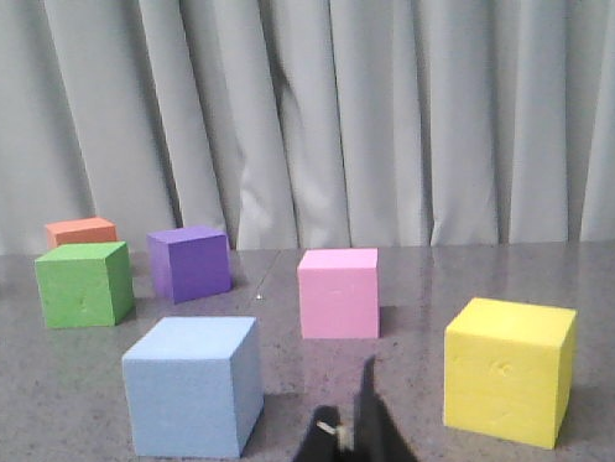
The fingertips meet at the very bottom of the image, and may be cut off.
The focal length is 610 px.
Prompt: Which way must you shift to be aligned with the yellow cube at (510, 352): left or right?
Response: right

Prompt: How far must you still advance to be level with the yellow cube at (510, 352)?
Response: roughly 19.4 centimetres

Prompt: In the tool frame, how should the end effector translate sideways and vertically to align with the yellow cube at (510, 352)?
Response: right by 8.6 centimetres and down by 7.8 centimetres

